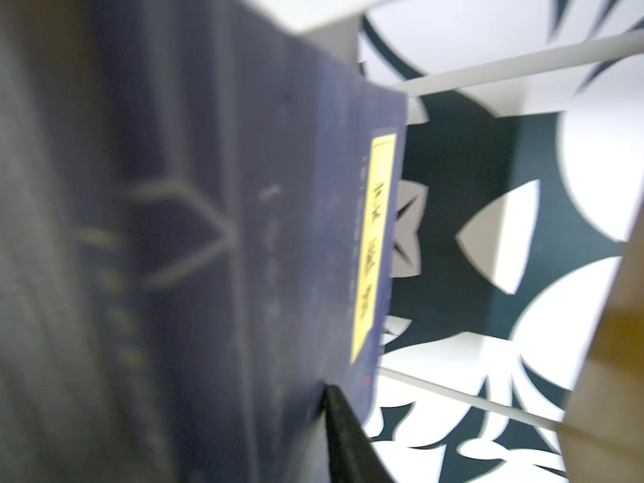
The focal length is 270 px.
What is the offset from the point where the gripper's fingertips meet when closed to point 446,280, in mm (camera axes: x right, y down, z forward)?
(163, -5, 261)

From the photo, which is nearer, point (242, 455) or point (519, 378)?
point (242, 455)

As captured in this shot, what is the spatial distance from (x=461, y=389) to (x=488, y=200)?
0.802 feet

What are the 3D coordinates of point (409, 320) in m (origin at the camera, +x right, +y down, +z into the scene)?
(0.118, 0.103, 0.389)

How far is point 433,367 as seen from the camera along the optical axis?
39.8cm

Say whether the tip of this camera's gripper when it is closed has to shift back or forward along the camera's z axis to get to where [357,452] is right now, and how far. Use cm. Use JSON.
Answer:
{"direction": "back", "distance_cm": 2.9}

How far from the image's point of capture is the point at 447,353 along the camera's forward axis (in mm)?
384

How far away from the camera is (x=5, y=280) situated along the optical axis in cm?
6.2

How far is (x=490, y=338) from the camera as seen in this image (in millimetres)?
358

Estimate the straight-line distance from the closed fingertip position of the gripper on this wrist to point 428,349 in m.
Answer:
0.349

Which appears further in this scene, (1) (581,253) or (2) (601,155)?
(1) (581,253)

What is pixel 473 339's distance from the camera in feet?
1.202

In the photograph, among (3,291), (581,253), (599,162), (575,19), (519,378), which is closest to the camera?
(3,291)

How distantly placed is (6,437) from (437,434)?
50.0 cm

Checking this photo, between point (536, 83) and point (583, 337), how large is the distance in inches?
9.76

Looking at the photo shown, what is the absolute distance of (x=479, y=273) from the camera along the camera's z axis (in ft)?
1.109

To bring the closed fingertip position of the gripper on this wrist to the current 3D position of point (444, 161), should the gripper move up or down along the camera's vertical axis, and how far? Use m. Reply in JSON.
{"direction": "up", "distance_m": 0.134}

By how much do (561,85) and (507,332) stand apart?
243 millimetres

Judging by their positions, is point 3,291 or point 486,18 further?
point 486,18

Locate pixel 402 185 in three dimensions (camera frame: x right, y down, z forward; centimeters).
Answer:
(9.4, -6.3, 33.9)

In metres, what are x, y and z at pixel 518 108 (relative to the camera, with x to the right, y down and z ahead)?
(0.182, -0.118, 0.281)

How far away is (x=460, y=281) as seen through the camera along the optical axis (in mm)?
348

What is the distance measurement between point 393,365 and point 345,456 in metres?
0.391

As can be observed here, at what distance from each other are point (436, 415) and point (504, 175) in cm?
32.7

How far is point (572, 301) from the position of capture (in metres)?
0.314

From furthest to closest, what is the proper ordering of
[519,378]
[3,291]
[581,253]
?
[519,378], [581,253], [3,291]

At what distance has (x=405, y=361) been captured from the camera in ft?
1.350
